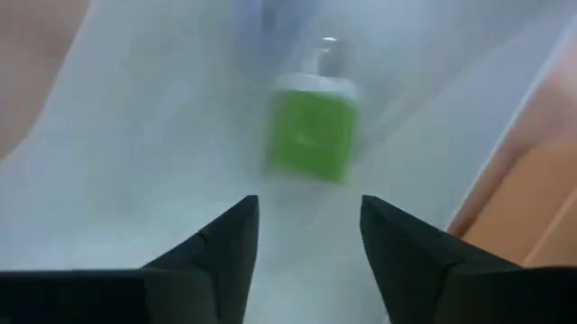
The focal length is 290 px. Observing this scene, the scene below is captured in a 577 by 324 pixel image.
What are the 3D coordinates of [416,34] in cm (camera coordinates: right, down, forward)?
(7.4, -7.3, 16.6)

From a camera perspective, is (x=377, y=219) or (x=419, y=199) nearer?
(x=377, y=219)

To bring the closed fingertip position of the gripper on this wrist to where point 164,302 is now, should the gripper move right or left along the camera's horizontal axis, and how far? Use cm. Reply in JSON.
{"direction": "left", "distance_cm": 2.7}

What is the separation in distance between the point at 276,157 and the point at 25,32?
144mm

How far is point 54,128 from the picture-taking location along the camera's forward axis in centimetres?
15.7

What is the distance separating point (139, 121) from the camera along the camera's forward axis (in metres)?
0.161

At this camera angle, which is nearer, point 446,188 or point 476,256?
point 476,256

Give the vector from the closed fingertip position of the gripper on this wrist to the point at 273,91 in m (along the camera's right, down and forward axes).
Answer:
(-0.018, -0.059, 0.057)

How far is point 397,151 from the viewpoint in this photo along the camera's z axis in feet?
0.589

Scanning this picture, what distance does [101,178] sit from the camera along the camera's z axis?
165 millimetres

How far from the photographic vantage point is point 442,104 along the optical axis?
0.177 m

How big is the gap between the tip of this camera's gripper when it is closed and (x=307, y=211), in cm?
7.4

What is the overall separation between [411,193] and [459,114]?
5.6cm

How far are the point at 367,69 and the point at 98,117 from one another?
152 mm

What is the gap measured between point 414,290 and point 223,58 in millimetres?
141

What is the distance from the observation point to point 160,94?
16.0cm

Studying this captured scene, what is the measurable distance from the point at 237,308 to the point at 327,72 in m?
0.133

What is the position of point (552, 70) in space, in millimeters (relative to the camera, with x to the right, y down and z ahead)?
(164, -57, 180)

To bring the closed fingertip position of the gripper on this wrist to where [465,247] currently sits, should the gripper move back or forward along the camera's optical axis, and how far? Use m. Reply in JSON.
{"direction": "back", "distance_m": 0.041}

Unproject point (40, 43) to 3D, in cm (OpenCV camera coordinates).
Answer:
(-12.7, -6.1, 14.9)

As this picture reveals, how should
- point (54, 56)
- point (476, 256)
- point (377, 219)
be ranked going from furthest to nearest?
point (54, 56)
point (377, 219)
point (476, 256)

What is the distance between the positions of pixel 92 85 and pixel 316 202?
0.142 m

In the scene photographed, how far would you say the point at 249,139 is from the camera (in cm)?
17.0

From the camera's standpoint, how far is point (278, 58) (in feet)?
0.536

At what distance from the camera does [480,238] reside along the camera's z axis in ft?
0.622

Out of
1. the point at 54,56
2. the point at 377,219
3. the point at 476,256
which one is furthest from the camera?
the point at 54,56
